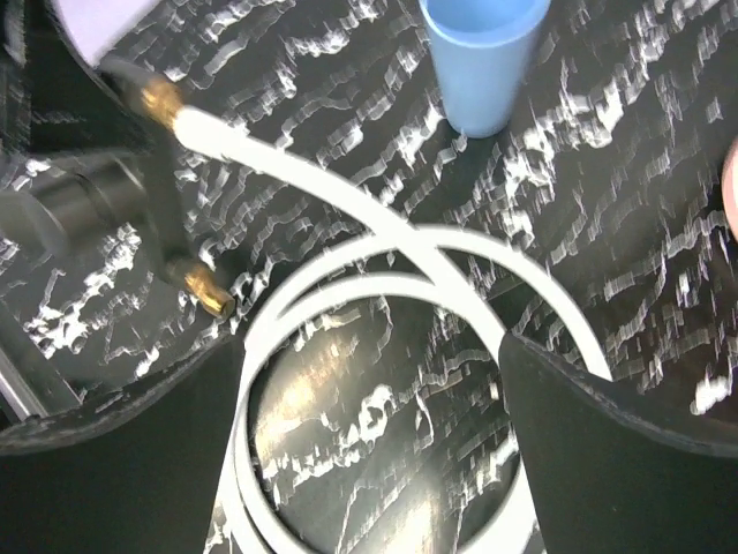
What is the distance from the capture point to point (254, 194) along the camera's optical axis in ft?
1.483

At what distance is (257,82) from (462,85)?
0.250m

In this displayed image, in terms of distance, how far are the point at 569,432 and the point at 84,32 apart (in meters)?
0.679

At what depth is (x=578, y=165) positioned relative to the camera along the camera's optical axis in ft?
1.314

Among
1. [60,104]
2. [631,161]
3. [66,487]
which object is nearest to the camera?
[66,487]

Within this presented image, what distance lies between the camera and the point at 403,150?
437 millimetres

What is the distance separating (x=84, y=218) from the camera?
28.3cm

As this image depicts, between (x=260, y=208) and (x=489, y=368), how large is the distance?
26.4 cm

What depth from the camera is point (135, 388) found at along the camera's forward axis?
0.101m

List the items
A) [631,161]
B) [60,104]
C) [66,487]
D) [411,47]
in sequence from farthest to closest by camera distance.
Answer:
[411,47] → [631,161] → [60,104] → [66,487]

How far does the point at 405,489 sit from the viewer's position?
350 millimetres

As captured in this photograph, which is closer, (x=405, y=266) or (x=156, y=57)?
(x=405, y=266)

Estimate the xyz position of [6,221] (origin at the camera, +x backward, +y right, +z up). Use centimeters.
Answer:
(-27.9, -23.0, 3.8)

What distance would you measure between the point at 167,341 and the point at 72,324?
111 mm

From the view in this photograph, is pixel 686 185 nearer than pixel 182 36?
Yes

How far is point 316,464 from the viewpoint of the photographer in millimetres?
368

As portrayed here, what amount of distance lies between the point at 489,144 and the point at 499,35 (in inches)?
5.06

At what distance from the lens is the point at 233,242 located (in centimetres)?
44.1

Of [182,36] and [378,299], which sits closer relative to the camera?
[378,299]

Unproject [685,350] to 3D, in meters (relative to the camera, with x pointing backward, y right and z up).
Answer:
(-0.343, 0.239, -0.052)

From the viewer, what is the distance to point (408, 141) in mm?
438

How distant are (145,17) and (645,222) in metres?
0.609

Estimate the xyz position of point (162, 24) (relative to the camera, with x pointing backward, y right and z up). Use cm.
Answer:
(-54.6, -25.9, 31.4)
